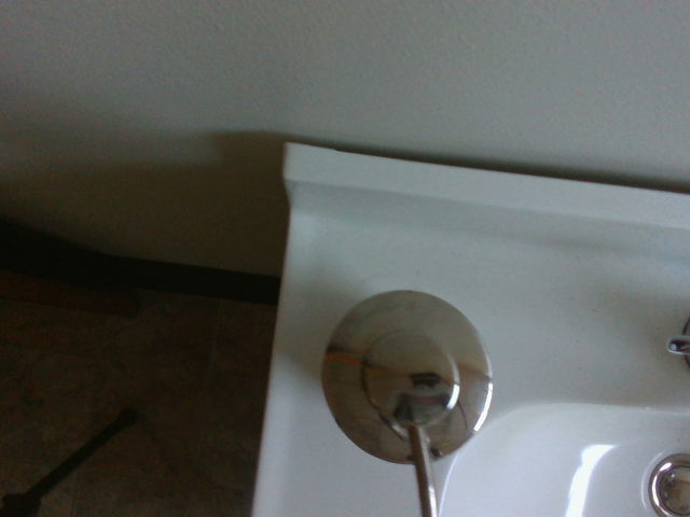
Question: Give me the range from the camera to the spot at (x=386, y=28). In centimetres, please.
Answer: Around 24.5 cm.

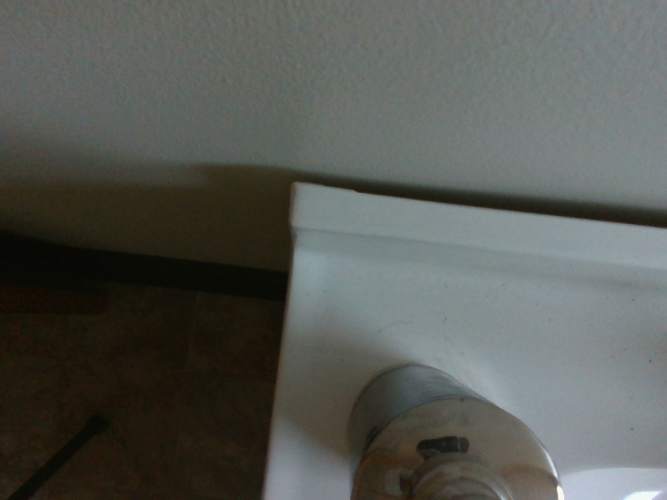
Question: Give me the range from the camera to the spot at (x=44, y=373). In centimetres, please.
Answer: Around 123.1 cm.

